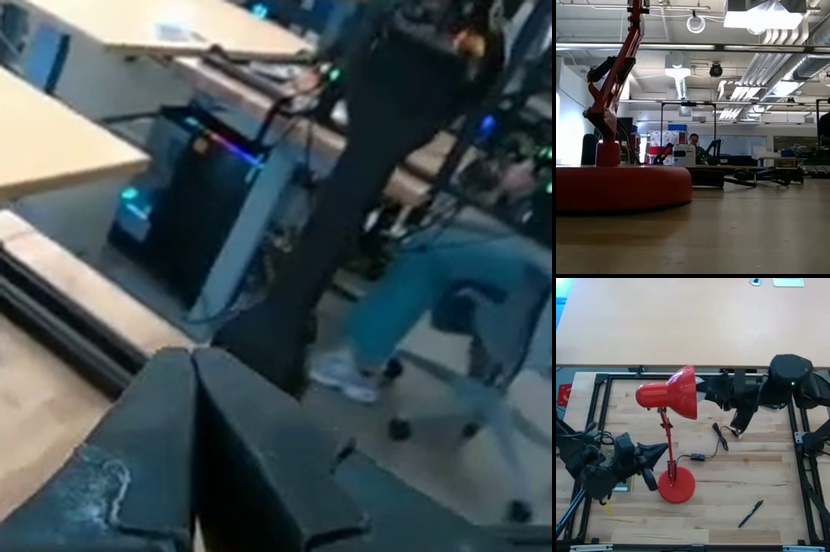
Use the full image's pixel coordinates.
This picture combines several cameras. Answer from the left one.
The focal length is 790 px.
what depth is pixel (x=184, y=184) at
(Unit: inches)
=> about 101.8 in
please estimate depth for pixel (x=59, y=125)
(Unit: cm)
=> about 134.5 cm
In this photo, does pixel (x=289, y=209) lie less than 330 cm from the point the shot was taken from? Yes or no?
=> yes
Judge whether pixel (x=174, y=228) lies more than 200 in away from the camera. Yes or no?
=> no
